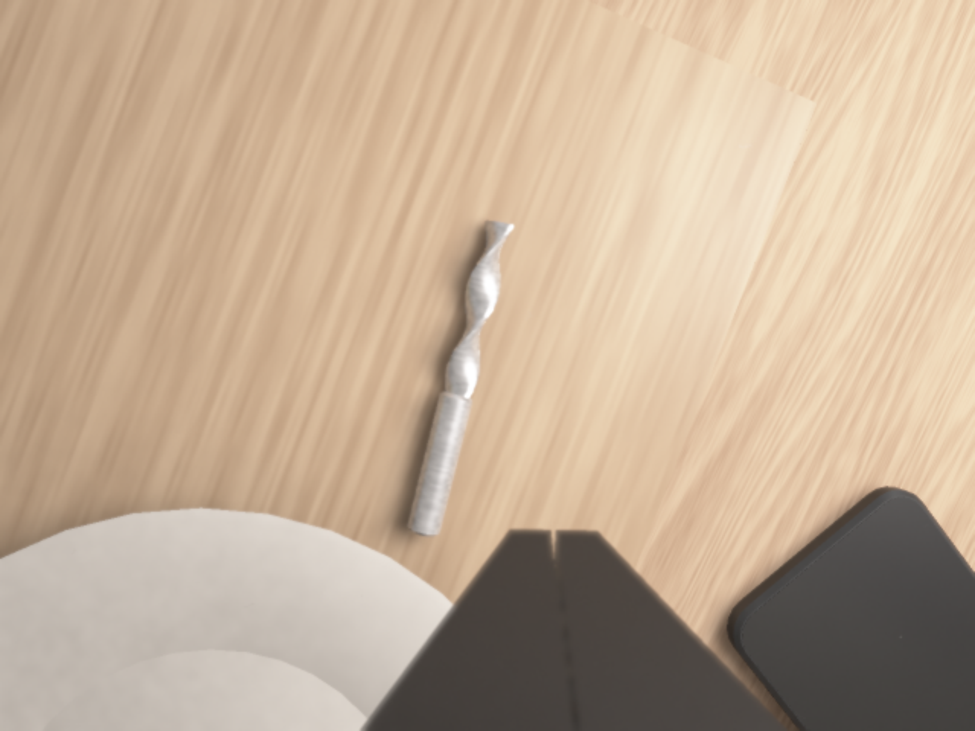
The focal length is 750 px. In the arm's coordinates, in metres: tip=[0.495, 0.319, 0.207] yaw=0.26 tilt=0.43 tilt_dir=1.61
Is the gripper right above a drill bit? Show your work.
Drill bit: at (457, 390)
Where the gripper would land: (485, 435)
Error right in the picture ≈ -0.009 m
Error up in the picture ≈ 0.014 m
Picture right, in the arm's axes = (cos(yaw), sin(yaw)) = (cos(0.26), sin(0.26)) = (0.966, 0.257)
Picture up, in the arm's axes = (-sin(yaw), cos(yaw)) = (-0.257, 0.966)
Move = error right × picture right + error up × picture up = -0.009 × (0.966, 0.257) + 0.014 × (-0.257, 0.966) = (-0.012, 0.011) m
Target = tip + move = (0.495, 0.319) + (-0.012, 0.011) = (0.483, 0.330) m
Length of the move = √((-0.012)² + 0.011²) = 0.016 m
Lined up (within 0.02 m)? 0.016 < 0.02, so yes
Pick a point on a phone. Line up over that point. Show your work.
Phone: at (867, 625)
Where the gripper would land: (485, 435)
Error right in the picture ≈ 0.117 m
Error up in the picture ≈ -0.057 m
Picture right, in the arm's axes = (cos(yaw), sin(yaw)) = (cos(0.26), sin(0.26)) = (0.966, 0.257)
Picture up, in the arm's axes = (-sin(yaw), cos(yaw)) = (-0.257, 0.966)
Move = error right × picture right + error up × picture up = 0.117 × (0.966, 0.257) + (-0.057) × (-0.257, 0.966) = (0.128, -0.025) m
Target = tip + move = (0.495, 0.319) + (0.128, -0.025) = (0.623, 0.294) m
Length of the move = √(0.128² + (-0.025)²) = 0.130 m
Lined up already (within 0.02 m)? 0.130 ≥ 0.02, so no
